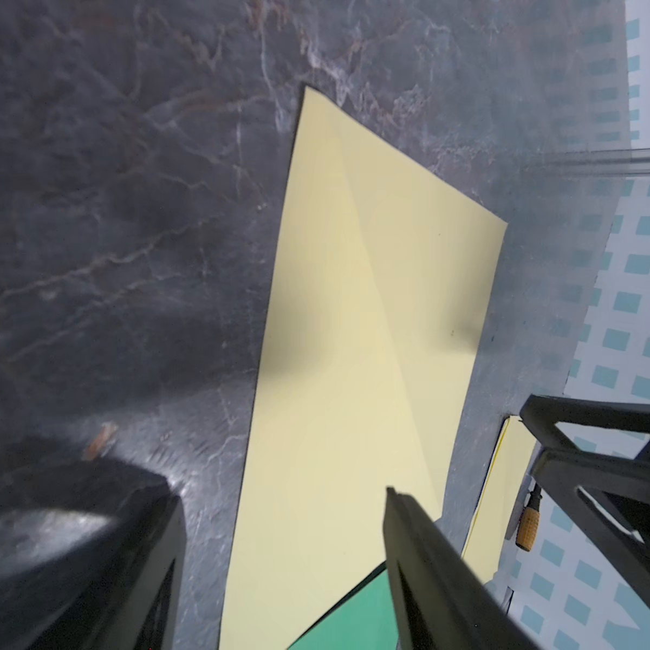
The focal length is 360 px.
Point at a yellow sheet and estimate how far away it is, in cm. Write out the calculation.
Position in the image: (390, 247)
Edges: (324, 611), (404, 156)
Apparent span = √((404 - 324)² + (611 - 156)²) = 462 px
Actual span ≈ 18.6 cm
Depth = focal length · actual span / apparent span = 360 · 18.6 / 462 = 14.5 cm
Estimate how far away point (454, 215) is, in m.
0.17
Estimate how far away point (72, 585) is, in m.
0.08
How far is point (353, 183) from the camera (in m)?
0.12
